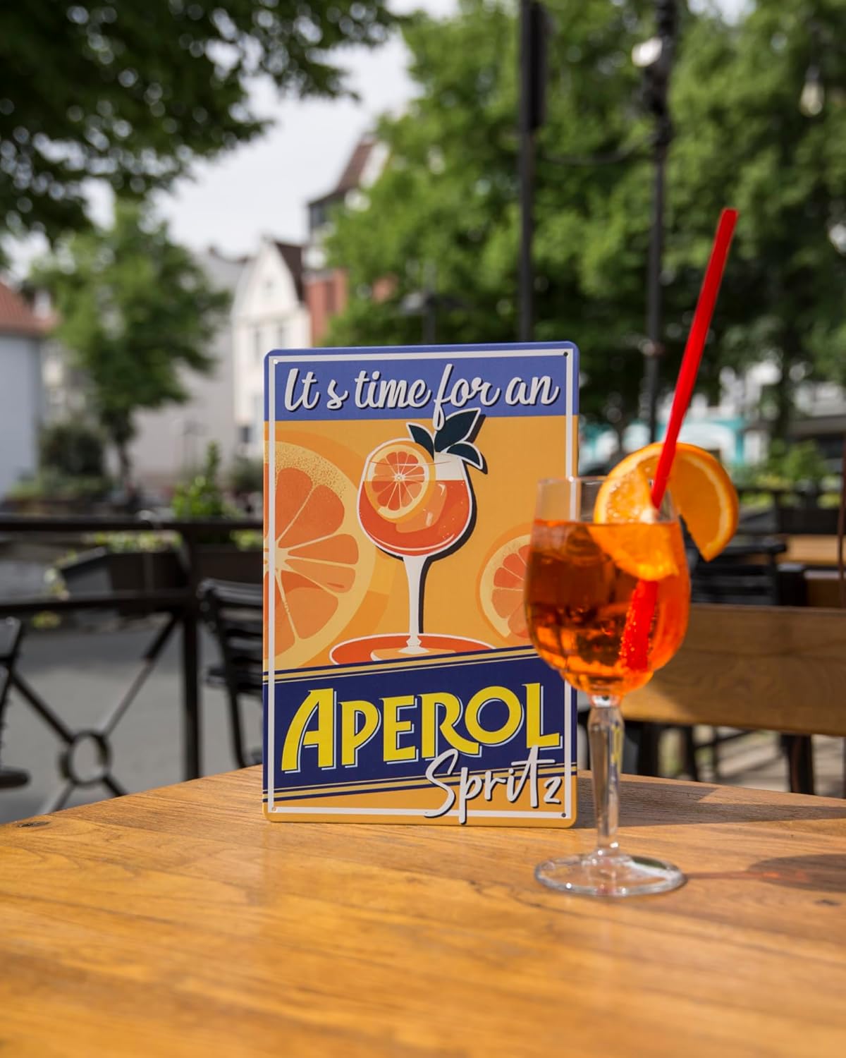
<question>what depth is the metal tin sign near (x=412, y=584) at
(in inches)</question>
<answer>The depth is 45.5 inches.</answer>
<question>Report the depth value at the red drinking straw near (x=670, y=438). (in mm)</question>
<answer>It's about 1024 millimetres away.</answer>
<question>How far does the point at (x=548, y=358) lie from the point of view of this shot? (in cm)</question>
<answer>It's about 115.2 centimetres away.</answer>
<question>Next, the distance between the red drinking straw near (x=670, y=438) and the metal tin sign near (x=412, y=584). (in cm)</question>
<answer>About 21.9 centimetres apart.</answer>
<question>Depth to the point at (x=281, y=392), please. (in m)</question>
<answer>1.173 metres or so.</answer>
